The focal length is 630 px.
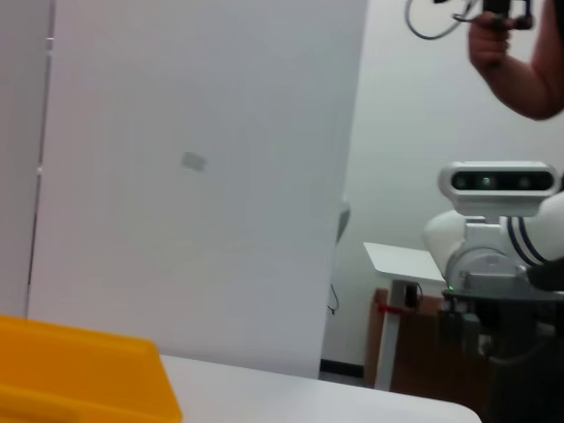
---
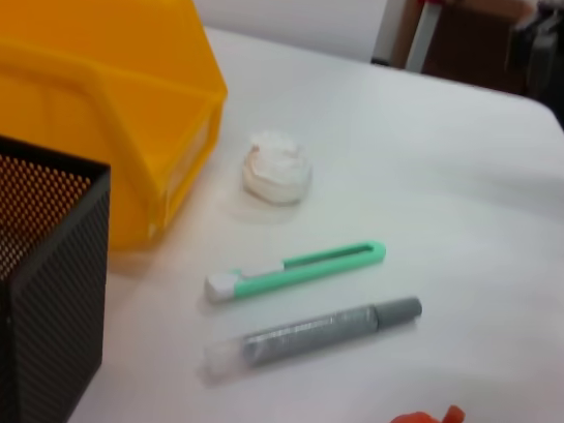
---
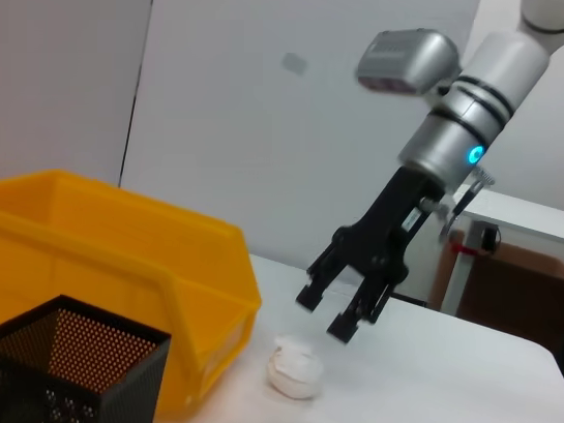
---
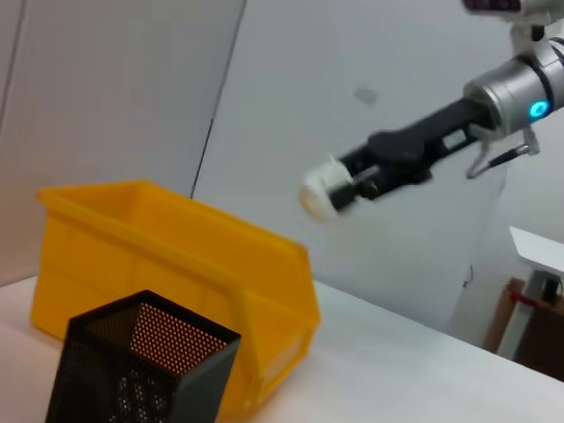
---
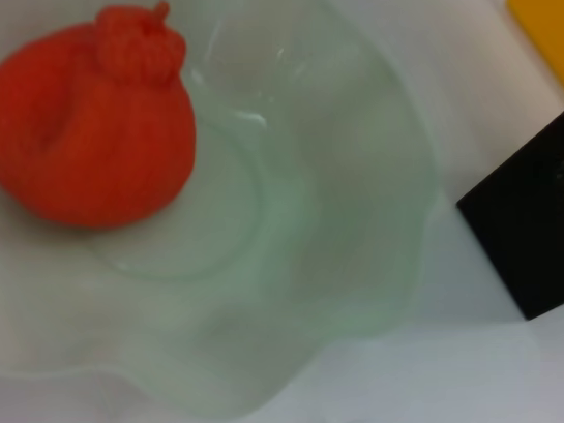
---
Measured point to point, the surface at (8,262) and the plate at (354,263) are 15cm apart.
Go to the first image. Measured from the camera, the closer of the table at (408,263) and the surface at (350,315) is the table at (408,263).
